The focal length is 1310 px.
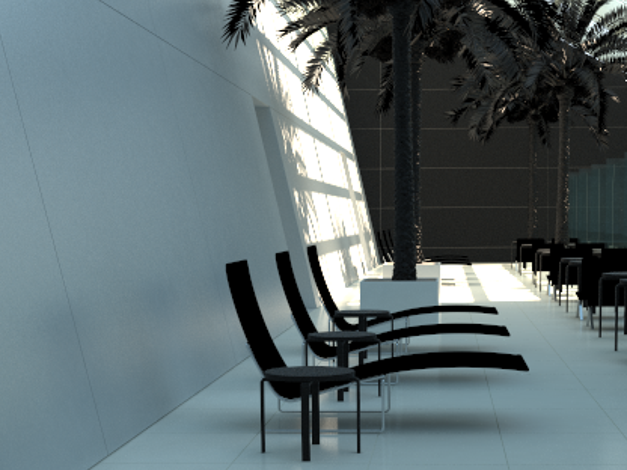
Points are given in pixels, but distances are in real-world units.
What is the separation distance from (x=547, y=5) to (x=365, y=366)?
9.93 meters

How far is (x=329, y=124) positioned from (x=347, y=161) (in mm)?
3725

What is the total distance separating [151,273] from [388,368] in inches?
92.9

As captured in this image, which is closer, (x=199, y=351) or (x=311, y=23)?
(x=199, y=351)

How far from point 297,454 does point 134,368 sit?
1680 mm

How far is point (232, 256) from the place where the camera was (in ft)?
47.2

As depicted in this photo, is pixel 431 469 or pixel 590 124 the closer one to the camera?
pixel 431 469

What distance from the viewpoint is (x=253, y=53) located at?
20860mm

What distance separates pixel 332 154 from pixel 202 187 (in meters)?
18.7

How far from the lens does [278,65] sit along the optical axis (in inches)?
950

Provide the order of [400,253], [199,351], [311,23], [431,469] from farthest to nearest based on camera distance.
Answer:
1. [311,23]
2. [400,253]
3. [199,351]
4. [431,469]

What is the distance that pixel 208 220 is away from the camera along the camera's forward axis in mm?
13474

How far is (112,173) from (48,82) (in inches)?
48.2

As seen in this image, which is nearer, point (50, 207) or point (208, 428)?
point (50, 207)

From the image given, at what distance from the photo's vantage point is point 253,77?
20.1 m

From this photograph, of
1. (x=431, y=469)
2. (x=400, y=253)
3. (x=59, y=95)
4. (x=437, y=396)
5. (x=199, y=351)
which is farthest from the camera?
(x=400, y=253)

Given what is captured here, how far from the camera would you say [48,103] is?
28.8 feet

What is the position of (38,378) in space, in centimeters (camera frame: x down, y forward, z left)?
(79, 718, 149)

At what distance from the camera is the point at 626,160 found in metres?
24.7

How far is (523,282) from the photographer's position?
29.1 m

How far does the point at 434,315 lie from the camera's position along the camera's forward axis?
16663mm

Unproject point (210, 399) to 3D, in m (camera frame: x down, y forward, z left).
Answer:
(1.34, 10.59, 0.83)

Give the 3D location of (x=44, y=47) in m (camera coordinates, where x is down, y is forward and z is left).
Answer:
(-1.22, 9.01, 1.77)
